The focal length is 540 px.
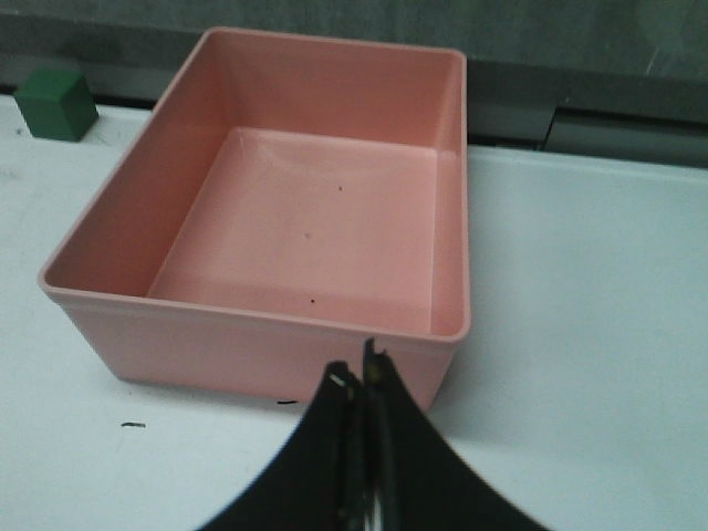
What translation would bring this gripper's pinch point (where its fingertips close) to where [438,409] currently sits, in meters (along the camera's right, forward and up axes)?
(0.056, 0.248, -0.073)

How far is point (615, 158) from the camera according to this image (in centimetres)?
57.2

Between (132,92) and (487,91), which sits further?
(132,92)

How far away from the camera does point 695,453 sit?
1.147 ft

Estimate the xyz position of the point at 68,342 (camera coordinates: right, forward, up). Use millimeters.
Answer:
(-201, 392, -64)

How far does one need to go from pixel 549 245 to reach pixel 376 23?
275 mm

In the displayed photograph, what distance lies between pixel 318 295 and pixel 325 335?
13.3 centimetres

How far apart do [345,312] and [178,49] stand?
317mm

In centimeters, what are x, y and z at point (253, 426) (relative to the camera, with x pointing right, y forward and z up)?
(-6.2, 35.2, -11.2)

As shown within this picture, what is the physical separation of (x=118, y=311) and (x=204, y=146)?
23.9cm

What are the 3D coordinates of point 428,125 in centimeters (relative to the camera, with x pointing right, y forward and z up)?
(7.7, 53.9, 12.6)

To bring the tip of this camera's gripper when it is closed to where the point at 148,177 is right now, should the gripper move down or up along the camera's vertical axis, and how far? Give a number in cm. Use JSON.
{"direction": "up", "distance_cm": 8.7}

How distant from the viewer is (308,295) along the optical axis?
1.387ft

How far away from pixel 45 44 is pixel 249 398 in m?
0.430

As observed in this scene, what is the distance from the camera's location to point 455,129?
44.7 centimetres

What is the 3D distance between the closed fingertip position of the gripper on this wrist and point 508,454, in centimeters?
26.5

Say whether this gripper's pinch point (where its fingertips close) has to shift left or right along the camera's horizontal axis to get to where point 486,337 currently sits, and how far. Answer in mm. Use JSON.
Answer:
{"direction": "right", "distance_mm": 98}

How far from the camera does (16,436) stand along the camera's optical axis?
343 mm

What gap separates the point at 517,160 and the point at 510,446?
1.008 feet

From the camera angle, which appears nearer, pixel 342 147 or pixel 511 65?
pixel 511 65

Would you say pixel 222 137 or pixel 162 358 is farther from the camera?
pixel 222 137

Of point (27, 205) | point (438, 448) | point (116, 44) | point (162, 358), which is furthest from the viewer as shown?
point (116, 44)

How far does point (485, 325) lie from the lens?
1.359 ft

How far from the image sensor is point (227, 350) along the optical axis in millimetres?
317

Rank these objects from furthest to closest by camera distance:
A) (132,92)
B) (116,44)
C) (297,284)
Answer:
1. (132,92)
2. (116,44)
3. (297,284)

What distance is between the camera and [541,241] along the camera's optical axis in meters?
0.479

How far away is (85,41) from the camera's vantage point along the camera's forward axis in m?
0.542
